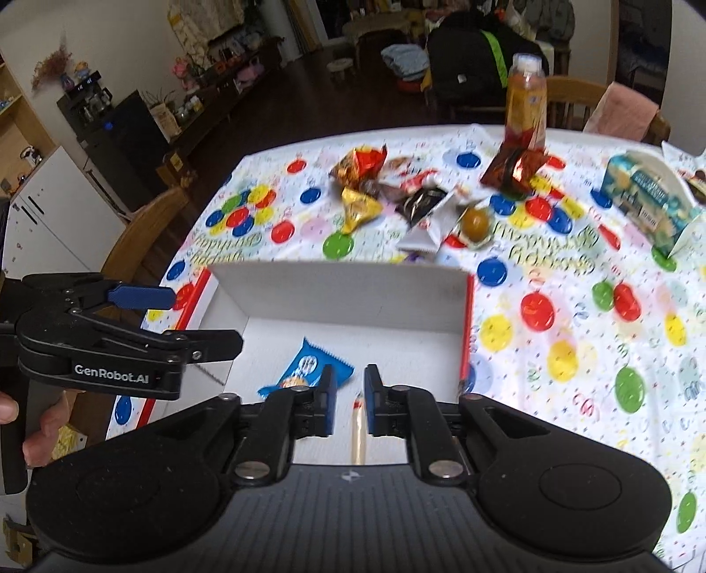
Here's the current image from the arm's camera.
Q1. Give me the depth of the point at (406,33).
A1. Approx. 244.6 cm

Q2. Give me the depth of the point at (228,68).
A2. Approx. 273.1 cm

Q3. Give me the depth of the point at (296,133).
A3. Approx. 222.0 cm

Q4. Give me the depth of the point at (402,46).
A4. Approx. 202.8 cm

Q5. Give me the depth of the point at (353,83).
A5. Approx. 256.7 cm

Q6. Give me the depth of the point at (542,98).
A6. Approx. 36.1 cm

